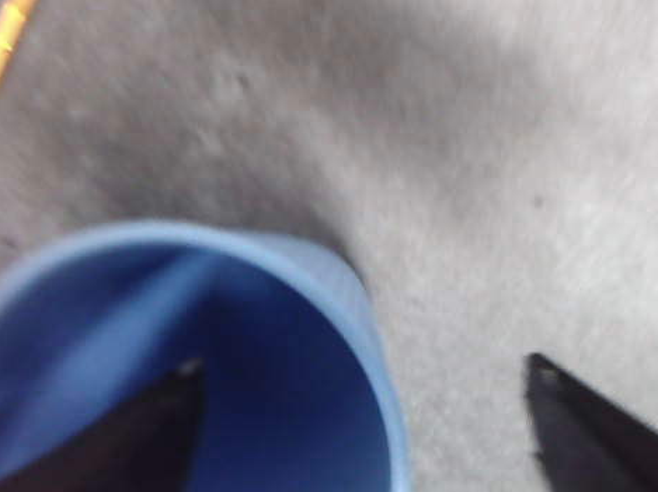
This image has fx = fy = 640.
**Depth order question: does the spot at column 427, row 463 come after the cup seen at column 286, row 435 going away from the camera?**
Yes.

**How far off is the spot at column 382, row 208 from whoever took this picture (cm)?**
20.9

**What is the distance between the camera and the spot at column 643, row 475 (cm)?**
7.9

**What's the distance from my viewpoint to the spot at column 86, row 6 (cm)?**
21.5

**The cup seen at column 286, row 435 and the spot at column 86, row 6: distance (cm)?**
15.4

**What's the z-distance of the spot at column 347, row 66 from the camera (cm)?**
20.5

